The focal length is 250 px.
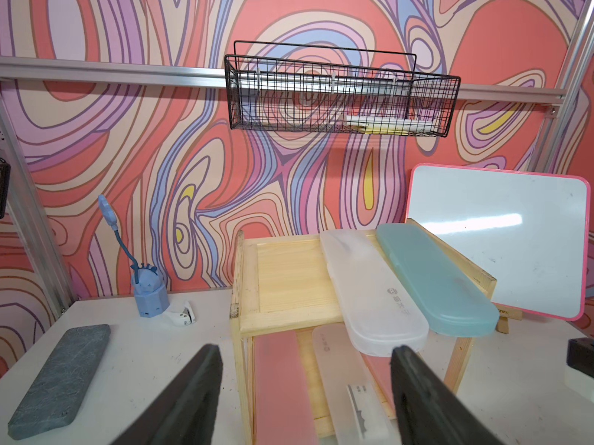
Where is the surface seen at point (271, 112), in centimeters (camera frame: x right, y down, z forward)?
(-5.5, -22.7, 55.0)

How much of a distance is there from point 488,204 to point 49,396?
85.0cm

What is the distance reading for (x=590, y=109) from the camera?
20.82 inches

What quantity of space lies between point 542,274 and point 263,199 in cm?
62.1

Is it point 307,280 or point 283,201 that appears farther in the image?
point 283,201

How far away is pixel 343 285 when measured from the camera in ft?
0.91

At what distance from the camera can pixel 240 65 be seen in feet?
1.65

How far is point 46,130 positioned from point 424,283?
718mm

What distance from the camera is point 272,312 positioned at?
264 mm

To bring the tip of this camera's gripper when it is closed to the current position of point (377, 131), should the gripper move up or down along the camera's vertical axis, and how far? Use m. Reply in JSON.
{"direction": "up", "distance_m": 0.189}

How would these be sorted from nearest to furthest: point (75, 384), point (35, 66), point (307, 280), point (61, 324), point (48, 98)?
point (307, 280), point (75, 384), point (35, 66), point (48, 98), point (61, 324)

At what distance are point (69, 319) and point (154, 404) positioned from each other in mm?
684

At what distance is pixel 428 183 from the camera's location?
1.908 feet

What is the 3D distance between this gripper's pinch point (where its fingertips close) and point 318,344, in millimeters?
381

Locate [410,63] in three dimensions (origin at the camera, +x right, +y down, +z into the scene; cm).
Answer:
(25.5, -33.5, 54.0)

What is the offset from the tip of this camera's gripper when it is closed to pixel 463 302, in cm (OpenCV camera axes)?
(16.8, 2.8, 15.3)

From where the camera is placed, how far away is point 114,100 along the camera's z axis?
0.51 meters

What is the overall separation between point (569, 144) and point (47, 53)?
1.12 m

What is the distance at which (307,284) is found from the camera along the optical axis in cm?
31.0

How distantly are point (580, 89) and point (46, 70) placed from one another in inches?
43.69

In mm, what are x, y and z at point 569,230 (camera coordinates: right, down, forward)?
(561, 15, 482)

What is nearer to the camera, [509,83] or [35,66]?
[35,66]

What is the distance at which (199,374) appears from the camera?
0.08m

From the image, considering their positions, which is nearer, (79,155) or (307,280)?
(307,280)

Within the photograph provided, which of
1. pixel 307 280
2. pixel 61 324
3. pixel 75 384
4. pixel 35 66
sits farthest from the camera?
pixel 61 324

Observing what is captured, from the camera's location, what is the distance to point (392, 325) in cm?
22.3

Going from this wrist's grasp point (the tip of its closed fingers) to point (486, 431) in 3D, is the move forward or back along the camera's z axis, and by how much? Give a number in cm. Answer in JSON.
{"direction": "back", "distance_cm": 3.9}
